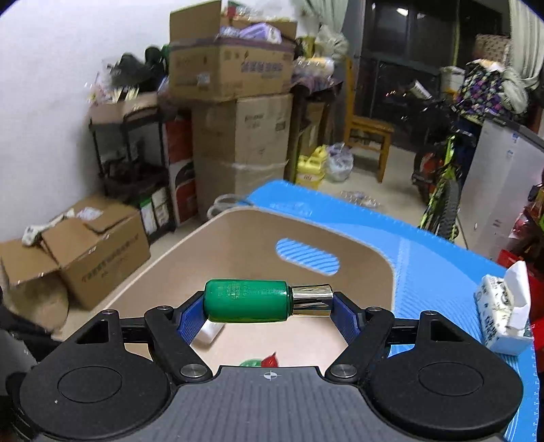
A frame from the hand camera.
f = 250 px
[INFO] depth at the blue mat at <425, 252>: 0.45 m
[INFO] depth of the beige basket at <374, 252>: 0.25 m
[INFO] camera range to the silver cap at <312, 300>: 0.12 m
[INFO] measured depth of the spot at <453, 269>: 0.41 m
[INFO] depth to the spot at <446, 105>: 1.01 m
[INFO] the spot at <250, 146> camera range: 0.97 m
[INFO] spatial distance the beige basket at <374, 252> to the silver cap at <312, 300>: 0.16 m
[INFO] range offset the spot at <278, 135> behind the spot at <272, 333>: 0.80 m
